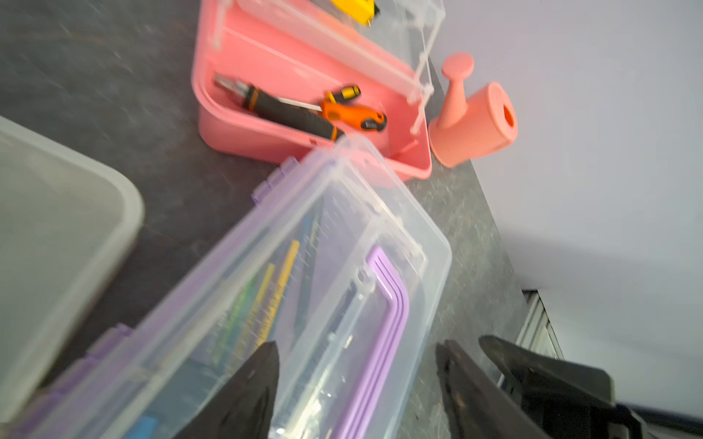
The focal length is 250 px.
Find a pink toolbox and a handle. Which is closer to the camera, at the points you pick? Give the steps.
Pink toolbox: at (242, 49), depth ≈ 27.8 cm
Handle: at (362, 117), depth ≈ 33.3 cm
Comparison: 27.8 < 33.3
Closer to the camera: pink toolbox
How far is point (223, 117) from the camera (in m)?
0.185
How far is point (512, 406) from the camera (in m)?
0.064
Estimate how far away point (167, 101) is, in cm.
22.7
